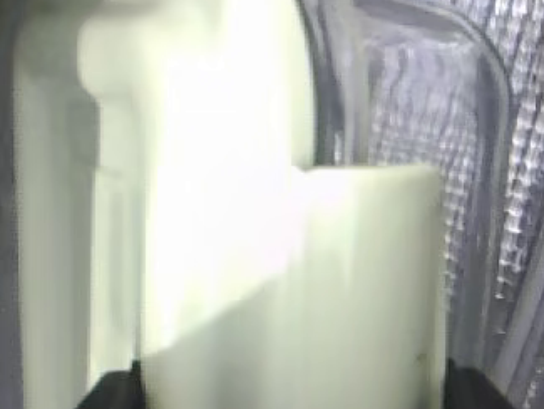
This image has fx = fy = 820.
[request] In this picture, how far from the camera is the lunch box at (243, 309)?
[reply] approx. 92 millimeters
[request] Please report the distance between the lens and the spot at pixel (354, 183).
[reply] approx. 90 millimeters
[request] How far does the spot at pixel (275, 186) lie from the point of view of this shot?
[reply] approx. 90 millimeters
[request] How much distance separates the camera from the spot at pixel (275, 104)?
[reply] approx. 91 millimeters
[request] Give the depth of the spot at pixel (255, 359) relative to the camera.
[reply] approx. 92 millimeters
